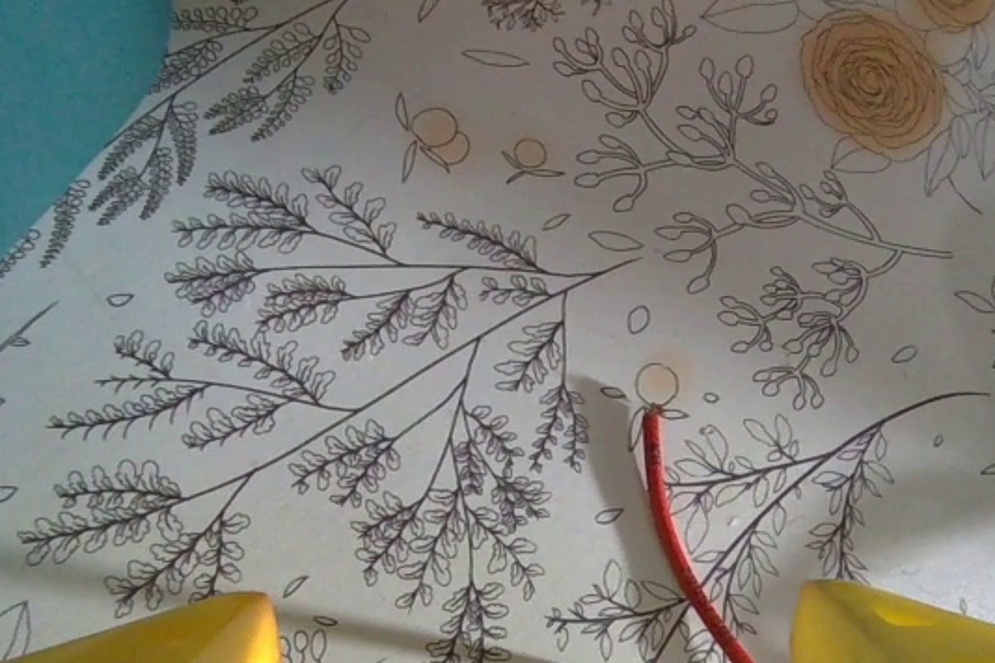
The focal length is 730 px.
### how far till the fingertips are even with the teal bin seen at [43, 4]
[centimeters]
3.0 centimeters

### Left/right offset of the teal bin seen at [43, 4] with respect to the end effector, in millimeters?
61 millimeters left

